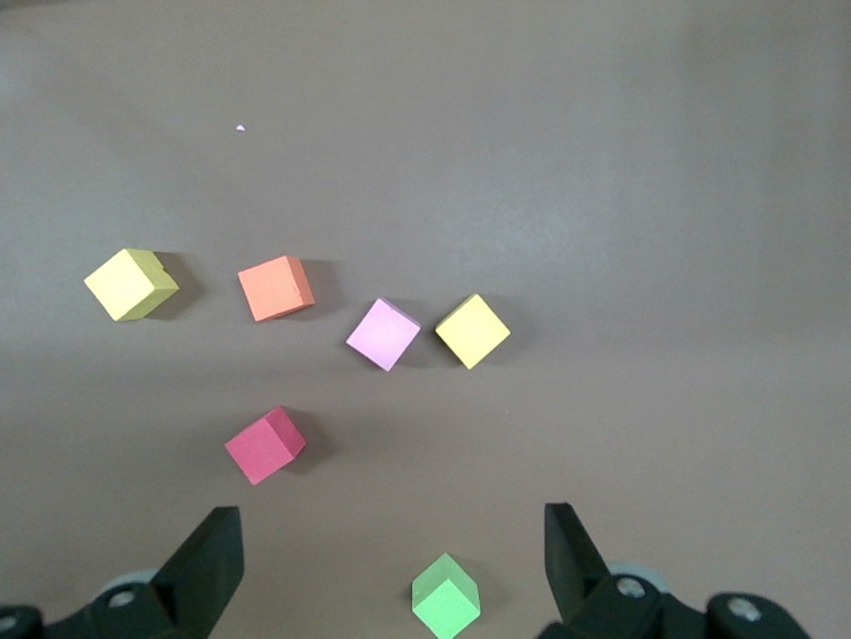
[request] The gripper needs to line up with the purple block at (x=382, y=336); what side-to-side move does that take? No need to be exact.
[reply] 4 centimetres to the left to line up with the purple block at (x=382, y=336).
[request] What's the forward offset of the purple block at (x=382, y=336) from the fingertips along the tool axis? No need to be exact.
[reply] Close to 43 centimetres.
